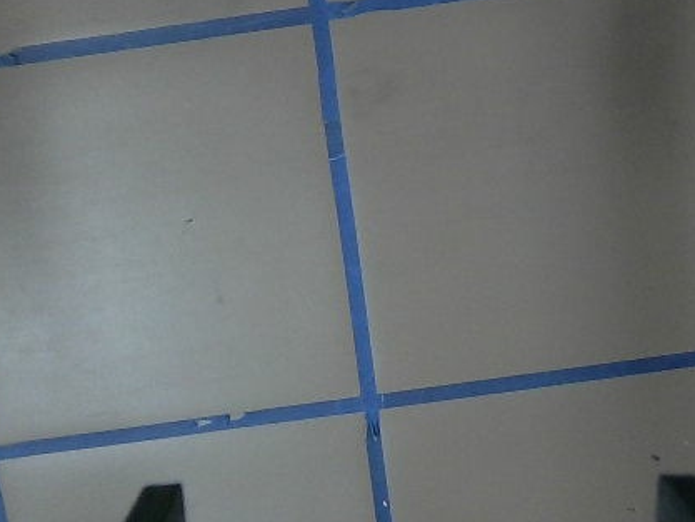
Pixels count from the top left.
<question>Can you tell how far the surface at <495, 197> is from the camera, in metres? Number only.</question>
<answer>0.464</answer>
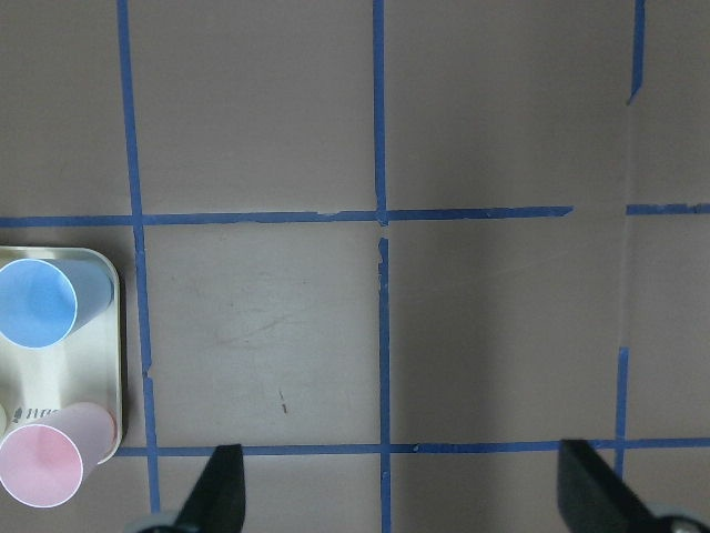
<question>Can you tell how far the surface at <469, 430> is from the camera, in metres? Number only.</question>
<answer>0.528</answer>
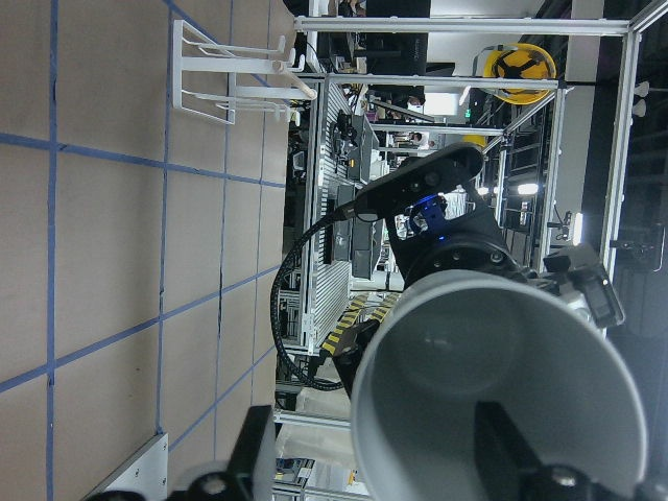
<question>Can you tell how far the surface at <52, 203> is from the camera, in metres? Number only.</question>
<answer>0.518</answer>
